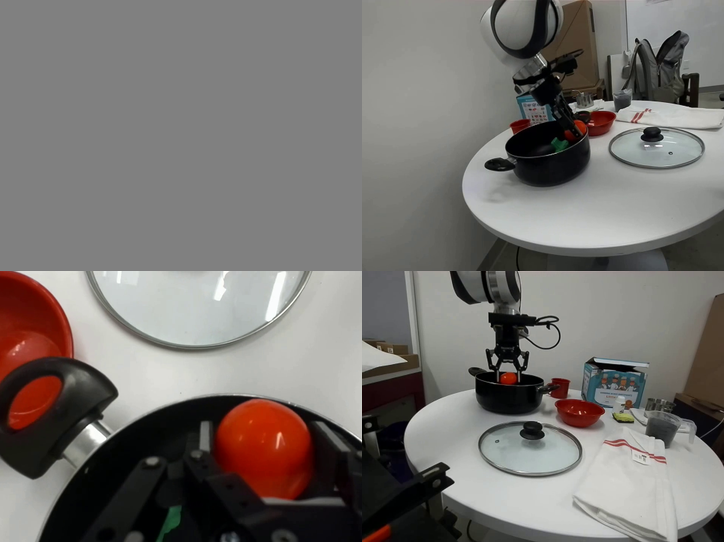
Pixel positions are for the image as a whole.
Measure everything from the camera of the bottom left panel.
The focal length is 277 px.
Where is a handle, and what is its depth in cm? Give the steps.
Position in the image: (59, 416)
Opposite edges: (8, 374), (75, 437)
Apparent size = √((75 - 8)² + (437 - 374)²) = 92 px
Physical size ≈ 5.7 cm
Distance from the camera = focal length × physical size / apparent size = 277 × 5.7 / 92 = 17.2 cm
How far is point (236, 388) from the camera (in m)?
0.278
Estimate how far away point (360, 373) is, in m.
0.275
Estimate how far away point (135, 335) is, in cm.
28.9
